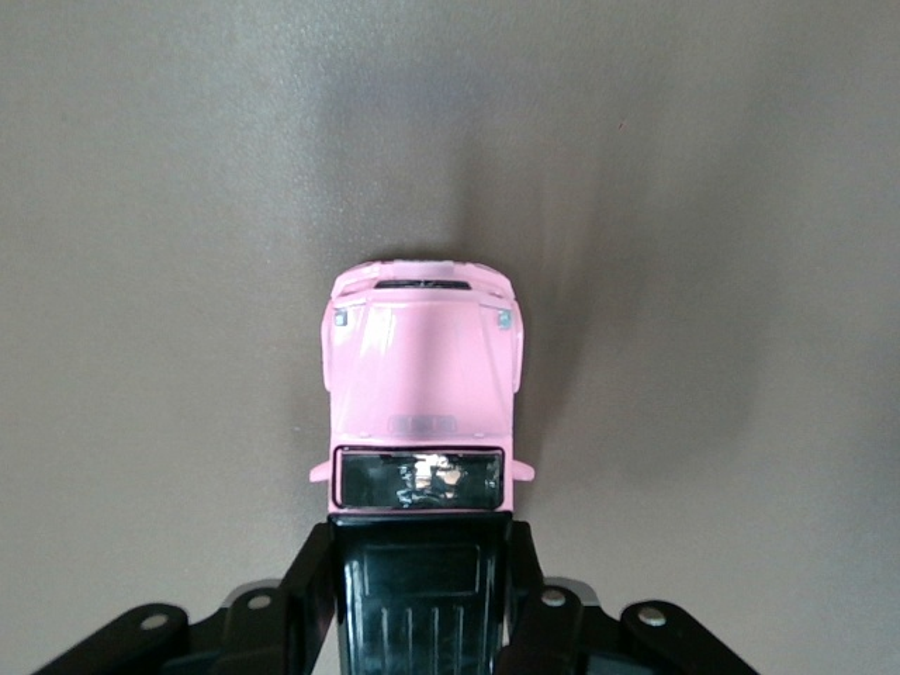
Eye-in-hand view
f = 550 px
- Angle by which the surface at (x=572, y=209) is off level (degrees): 0 deg
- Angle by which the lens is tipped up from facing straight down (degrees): 20 deg
